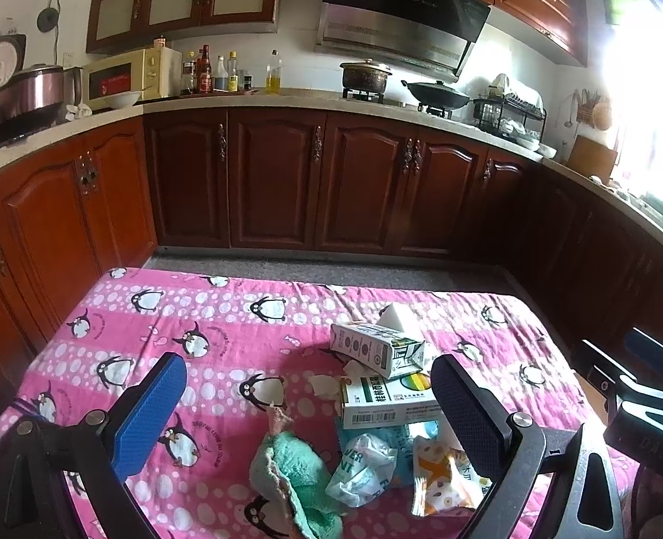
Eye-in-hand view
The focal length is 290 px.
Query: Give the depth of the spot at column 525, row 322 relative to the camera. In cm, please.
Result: 44.7 centimetres
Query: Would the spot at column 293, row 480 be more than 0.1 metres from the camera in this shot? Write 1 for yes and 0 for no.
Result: 1
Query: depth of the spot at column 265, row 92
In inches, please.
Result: 46.9 inches
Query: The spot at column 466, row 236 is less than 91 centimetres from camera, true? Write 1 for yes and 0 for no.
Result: 0
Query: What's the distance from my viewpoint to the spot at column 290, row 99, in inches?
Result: 39.0 inches
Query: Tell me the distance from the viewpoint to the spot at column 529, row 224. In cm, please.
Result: 137.3 centimetres
